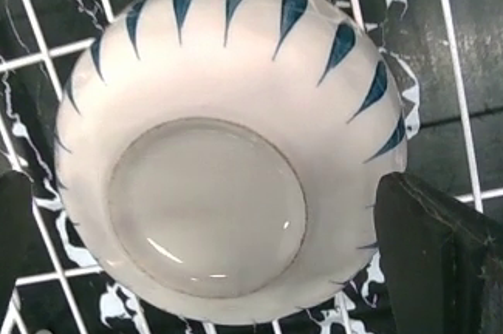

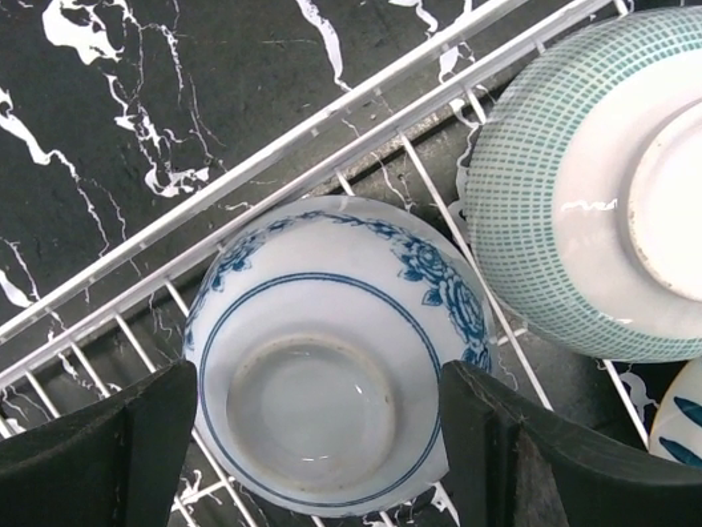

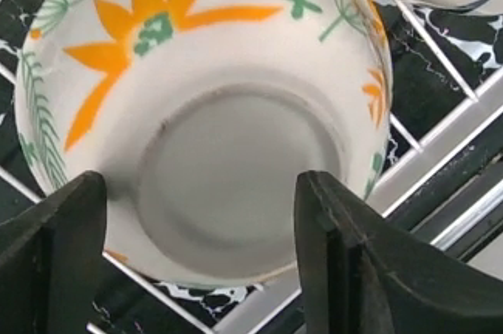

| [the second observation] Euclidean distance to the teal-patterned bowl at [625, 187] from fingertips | 92 mm. |
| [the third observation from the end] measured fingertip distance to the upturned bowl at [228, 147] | 10 mm. |
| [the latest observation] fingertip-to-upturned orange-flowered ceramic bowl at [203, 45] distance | 34 mm. |
